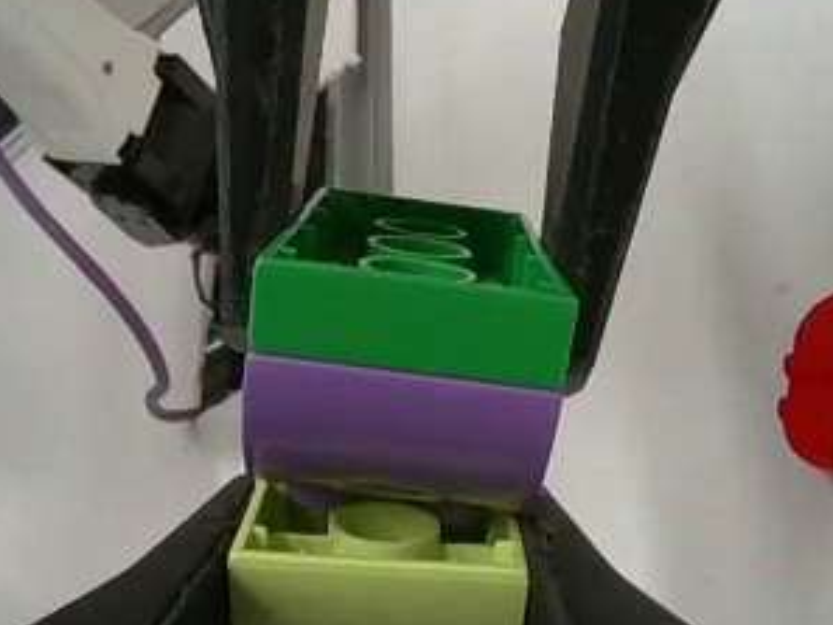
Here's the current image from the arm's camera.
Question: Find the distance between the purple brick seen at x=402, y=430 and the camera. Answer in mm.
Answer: Around 111mm

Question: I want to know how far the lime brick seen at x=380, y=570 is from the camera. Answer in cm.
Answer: Around 11.4cm

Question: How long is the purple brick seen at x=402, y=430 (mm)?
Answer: Around 31mm

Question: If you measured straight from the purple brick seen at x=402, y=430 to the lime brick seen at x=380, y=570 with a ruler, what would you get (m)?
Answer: Around 0.015m

